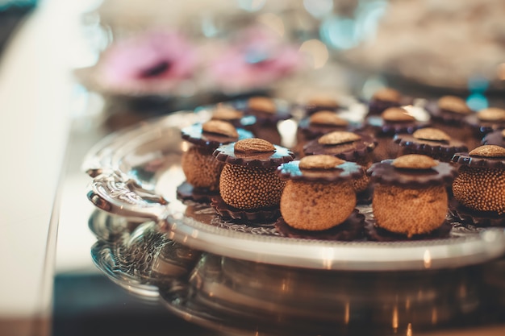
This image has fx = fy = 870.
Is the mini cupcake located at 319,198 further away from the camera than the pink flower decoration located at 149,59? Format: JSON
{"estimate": false}
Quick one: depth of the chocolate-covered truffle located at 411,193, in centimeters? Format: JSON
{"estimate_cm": 40}
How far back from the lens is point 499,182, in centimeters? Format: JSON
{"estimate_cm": 42}
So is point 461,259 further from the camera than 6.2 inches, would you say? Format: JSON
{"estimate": true}
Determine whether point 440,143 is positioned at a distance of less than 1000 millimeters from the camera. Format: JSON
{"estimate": true}
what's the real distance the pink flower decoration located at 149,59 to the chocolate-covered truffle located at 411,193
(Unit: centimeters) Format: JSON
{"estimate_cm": 35}
